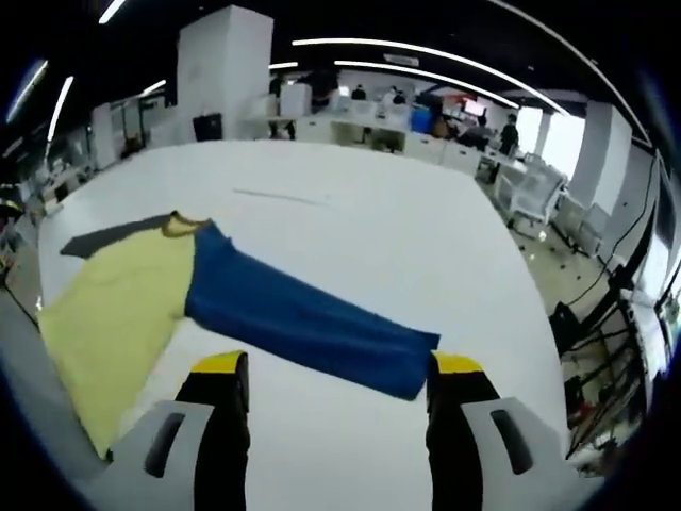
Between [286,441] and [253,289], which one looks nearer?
[286,441]

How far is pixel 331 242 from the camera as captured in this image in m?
0.38

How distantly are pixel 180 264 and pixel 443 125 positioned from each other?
7.824ft

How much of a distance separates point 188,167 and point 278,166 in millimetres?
404

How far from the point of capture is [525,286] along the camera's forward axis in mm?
313

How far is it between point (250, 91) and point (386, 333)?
341.5 centimetres

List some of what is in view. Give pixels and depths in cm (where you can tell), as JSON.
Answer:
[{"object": "table", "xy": [372, 234], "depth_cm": 40.4}, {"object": "long-sleeved shirt", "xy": [101, 240]}, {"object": "blue sleeve", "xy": [303, 319], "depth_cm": 24.7}, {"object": "collar", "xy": [183, 224], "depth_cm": 38.9}]

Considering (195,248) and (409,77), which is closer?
(195,248)

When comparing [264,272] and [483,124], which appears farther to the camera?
[483,124]

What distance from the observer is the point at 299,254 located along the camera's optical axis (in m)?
0.34

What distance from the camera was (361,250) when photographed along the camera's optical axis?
1.197 ft

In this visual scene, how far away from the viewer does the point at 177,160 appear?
82.7cm

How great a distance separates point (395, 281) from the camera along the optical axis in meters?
0.31

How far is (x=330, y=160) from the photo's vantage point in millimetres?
768

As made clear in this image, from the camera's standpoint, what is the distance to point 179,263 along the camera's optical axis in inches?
11.87

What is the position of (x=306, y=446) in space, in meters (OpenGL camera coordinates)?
(-0.026, -0.167, -0.143)

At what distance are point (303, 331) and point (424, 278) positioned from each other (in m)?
0.20

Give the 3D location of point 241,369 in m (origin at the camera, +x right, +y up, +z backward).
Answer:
(-0.044, -0.052, -0.087)
